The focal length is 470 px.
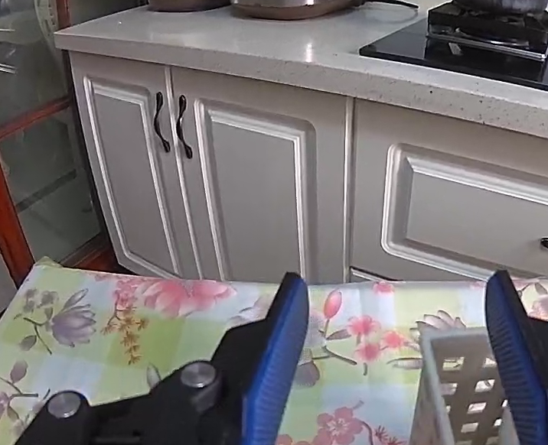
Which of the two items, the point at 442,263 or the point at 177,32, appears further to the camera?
the point at 177,32

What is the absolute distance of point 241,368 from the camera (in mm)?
97

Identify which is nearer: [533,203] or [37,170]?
[533,203]

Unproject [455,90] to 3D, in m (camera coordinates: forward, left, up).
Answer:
(0.539, -0.222, 0.164)

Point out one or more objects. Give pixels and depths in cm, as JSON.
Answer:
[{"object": "floral tablecloth", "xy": [132, 339], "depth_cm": 36.7}, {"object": "countertop", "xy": [278, 40], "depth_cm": 76.6}]

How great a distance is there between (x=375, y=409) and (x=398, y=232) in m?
0.47

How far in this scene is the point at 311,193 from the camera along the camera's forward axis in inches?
31.58

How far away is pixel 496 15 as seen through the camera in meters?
0.66

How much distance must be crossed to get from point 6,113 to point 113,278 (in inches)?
38.00

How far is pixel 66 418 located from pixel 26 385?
308 mm

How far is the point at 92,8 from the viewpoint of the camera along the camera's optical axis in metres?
1.24

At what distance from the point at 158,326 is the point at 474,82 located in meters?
0.48

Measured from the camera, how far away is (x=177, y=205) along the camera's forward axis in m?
1.05

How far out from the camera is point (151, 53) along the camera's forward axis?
824 mm

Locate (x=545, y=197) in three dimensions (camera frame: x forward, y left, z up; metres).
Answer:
(0.564, -0.364, 0.028)

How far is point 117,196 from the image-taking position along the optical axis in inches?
46.75

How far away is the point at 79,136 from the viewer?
137.4cm

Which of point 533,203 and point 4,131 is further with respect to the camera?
point 4,131
